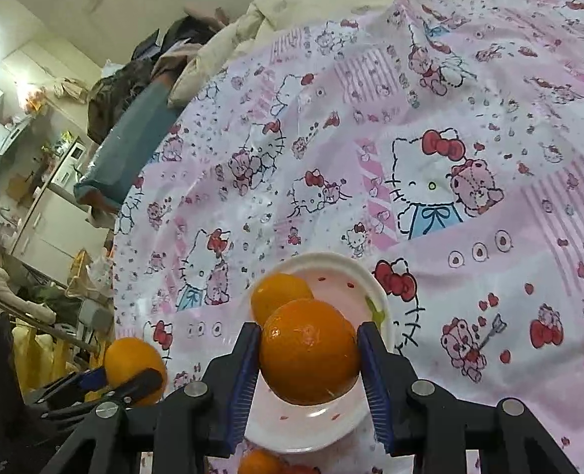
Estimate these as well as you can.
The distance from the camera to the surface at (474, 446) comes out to 2.3 inches.
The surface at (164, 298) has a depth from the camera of 17.3 inches.
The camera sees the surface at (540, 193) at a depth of 7.5 inches.
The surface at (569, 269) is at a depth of 6.2 inches.
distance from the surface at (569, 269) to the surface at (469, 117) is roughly 7.8 inches
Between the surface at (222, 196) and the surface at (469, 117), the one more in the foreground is the surface at (469, 117).
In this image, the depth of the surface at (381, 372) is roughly 3.4 inches.
